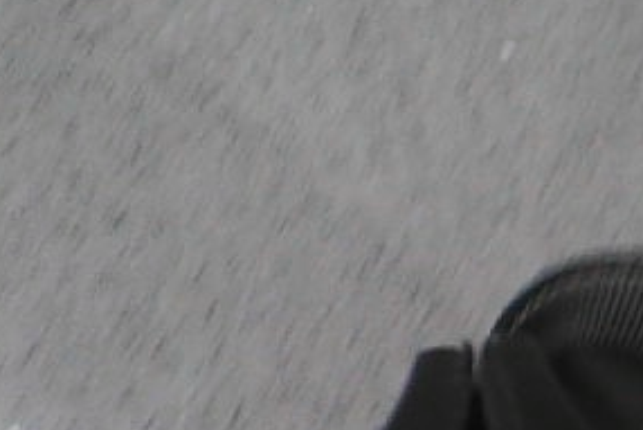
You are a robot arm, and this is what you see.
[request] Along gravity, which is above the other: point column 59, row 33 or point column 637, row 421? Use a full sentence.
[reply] The one that's higher is point column 637, row 421.
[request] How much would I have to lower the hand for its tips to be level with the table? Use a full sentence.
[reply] The fingertips are 28.7 centimeters off the table.
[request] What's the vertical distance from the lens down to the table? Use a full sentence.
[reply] The camera is 40.6 centimeters above the table.
